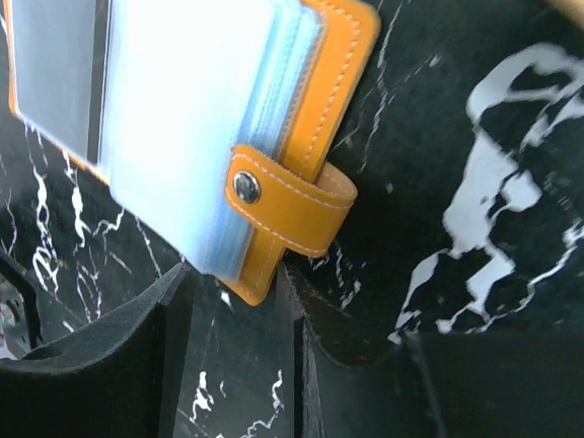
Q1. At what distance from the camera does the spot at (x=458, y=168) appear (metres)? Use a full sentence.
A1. The spot at (x=458, y=168) lies at roughly 0.110 metres from the camera.

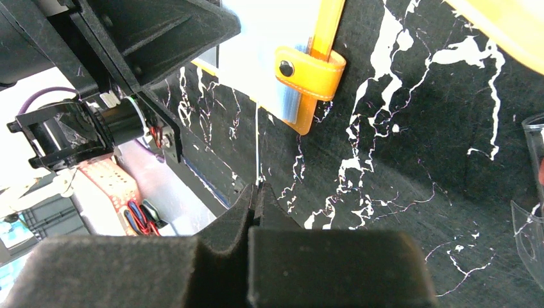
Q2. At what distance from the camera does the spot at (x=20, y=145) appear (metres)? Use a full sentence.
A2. The spot at (x=20, y=145) lies at roughly 0.313 metres from the camera.

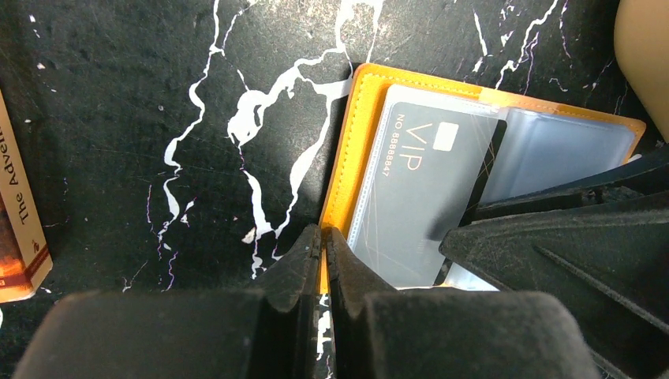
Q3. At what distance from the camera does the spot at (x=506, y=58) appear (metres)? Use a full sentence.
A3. The spot at (x=506, y=58) lies at roughly 0.142 metres from the camera.

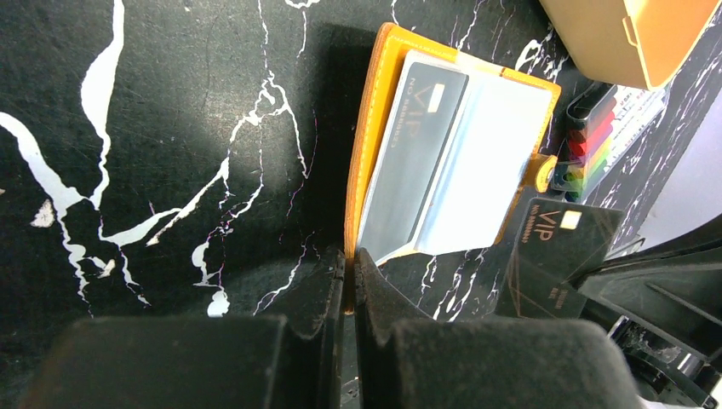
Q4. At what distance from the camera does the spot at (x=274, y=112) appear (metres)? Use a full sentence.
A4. The spot at (x=274, y=112) lies at roughly 0.122 metres from the camera.

